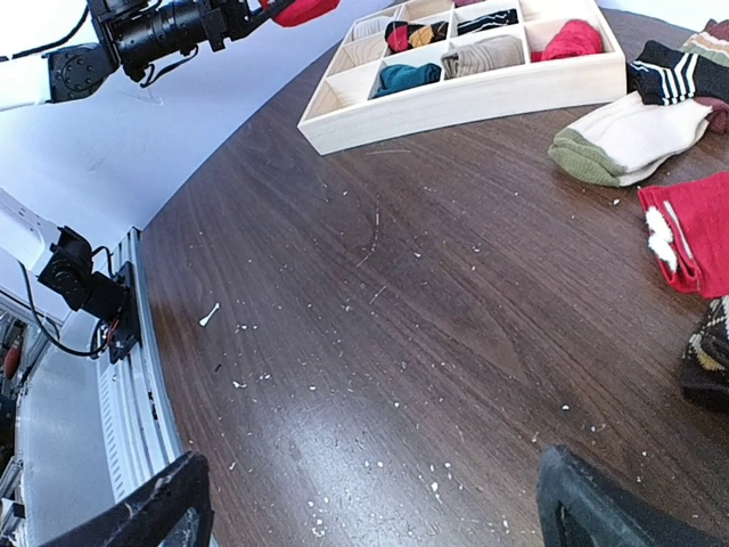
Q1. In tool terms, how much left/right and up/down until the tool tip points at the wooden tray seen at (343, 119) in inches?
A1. The planar move that aligns the end effector with the wooden tray seen at (343, 119) is 1.1 inches to the left and 3.2 inches up.

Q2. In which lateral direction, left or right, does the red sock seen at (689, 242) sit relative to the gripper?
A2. Horizontally, the red sock seen at (689, 242) is offset from the gripper to the right.

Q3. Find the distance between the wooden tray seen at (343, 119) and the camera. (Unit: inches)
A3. Looking through the camera, the wooden tray seen at (343, 119) is about 15.2 inches away.

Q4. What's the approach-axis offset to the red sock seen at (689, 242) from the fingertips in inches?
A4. The axial distance from the jaws to the red sock seen at (689, 242) is 4.6 inches.

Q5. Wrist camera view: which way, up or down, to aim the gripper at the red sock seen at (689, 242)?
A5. In the camera picture, the jaws need to travel toward the red sock seen at (689, 242) by going up.

